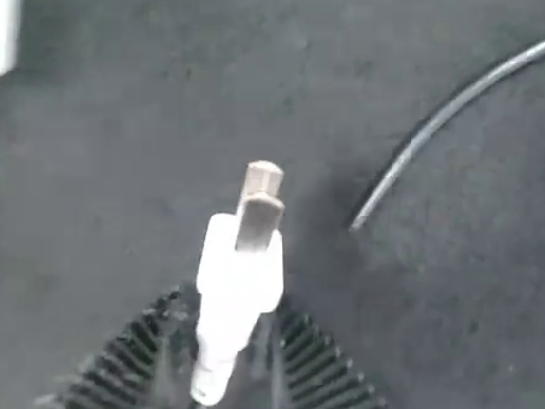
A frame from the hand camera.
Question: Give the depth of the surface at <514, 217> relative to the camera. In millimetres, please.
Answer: 148

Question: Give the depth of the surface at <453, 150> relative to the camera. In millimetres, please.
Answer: 140

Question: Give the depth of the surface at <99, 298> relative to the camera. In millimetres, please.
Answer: 152

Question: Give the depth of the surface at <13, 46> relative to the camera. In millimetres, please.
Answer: 127

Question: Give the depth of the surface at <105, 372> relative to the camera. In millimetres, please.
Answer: 95

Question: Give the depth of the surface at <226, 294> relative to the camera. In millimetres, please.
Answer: 108

